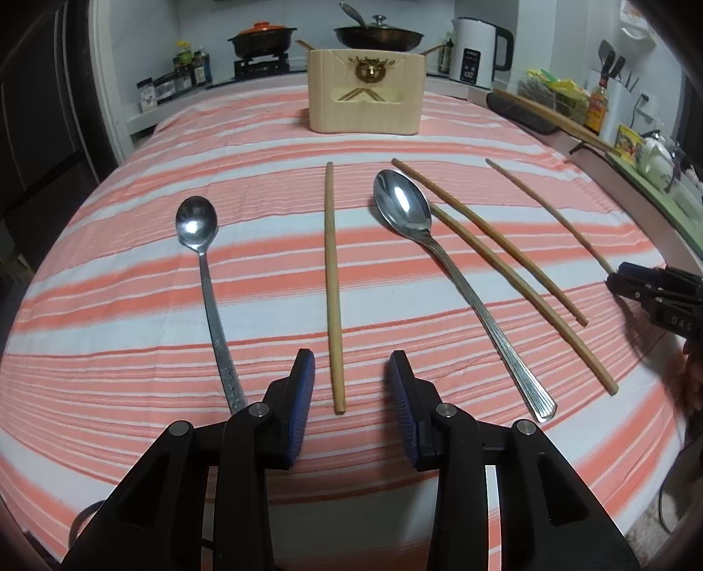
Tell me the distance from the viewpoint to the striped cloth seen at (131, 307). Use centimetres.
roughly 14.2 cm
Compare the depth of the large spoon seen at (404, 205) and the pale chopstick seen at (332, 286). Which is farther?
the large spoon
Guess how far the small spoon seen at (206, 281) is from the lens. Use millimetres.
roughly 157 mm
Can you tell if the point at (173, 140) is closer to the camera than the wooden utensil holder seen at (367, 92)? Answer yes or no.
no
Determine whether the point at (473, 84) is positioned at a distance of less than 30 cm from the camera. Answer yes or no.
no
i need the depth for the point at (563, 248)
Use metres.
roughly 0.187 m
